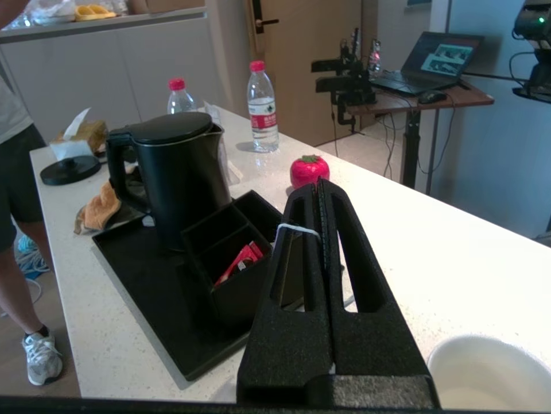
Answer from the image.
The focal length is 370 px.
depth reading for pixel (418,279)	0.485 metres
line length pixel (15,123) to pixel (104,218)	0.802 metres
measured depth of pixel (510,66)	1.396 metres
